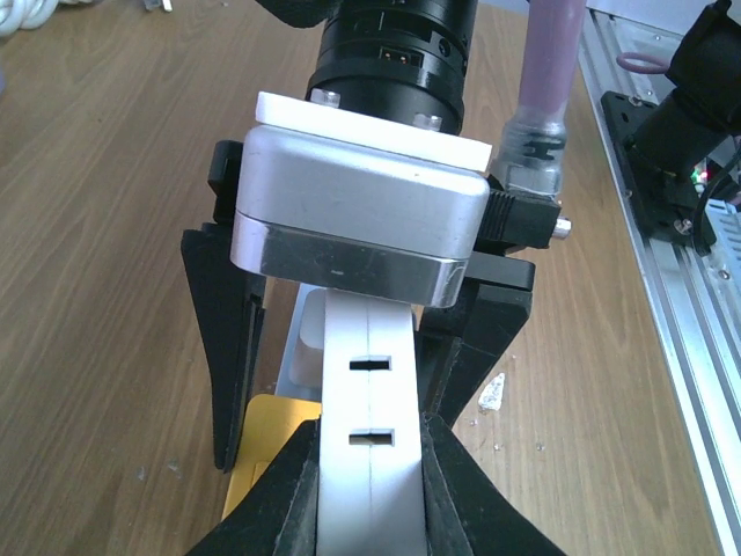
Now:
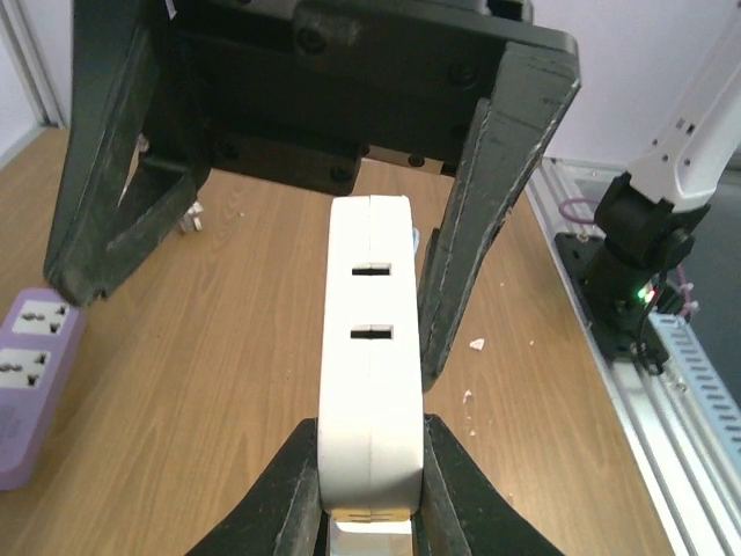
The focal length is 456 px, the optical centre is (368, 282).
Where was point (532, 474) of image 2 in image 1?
[541, 338]
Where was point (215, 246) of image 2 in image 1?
[187, 33]
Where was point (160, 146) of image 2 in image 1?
moved
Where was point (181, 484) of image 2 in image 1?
[108, 287]
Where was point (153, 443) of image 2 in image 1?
[78, 236]
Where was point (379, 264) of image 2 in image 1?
moved
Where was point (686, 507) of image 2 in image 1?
[708, 396]
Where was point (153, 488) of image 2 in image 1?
[72, 286]
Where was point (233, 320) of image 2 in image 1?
[199, 117]
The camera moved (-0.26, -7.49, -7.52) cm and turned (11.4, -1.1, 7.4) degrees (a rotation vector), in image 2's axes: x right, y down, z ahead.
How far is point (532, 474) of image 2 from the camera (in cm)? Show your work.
Match in image 1: (541, 338)
Lens distortion: small
With the camera's turn undone = (541, 338) rotated by (-11.4, 1.1, -7.4) degrees = (571, 409)
Parallax in y = 409 − 474 = -65 px
Pixels from centre = 409 − 282 = 127 px
Depth = (focal length × move down − pixels from centre × move ahead) ÷ parallax = (456 × (-7.49) − 127 × (-7.52)) ÷ (-65) = (-3415.44 − (-955.04)) ÷ (-65) = -2460.4 ÷ (-65) = 37.9 cm
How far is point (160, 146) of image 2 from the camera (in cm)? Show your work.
Match in image 1: it moved, so can't triangulate
Estimated depth ≈ 13.7 cm
